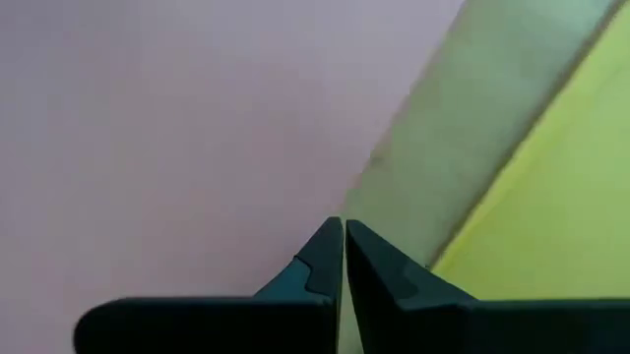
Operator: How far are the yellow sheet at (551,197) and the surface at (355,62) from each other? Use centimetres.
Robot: 9.3 cm
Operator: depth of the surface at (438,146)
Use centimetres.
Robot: 12.7 cm
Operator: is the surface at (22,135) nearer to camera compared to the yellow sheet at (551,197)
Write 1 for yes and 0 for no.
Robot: 0
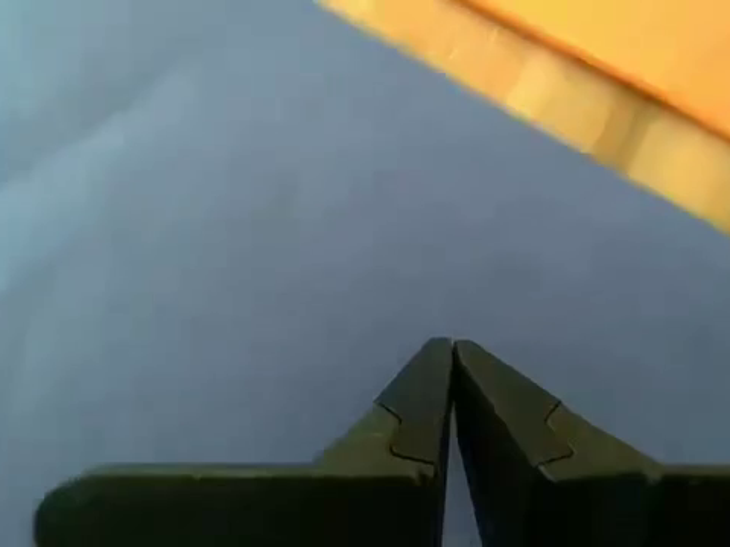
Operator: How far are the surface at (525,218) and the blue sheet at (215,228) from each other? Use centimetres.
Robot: 7.6 cm
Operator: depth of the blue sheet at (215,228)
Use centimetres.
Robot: 12.0 cm
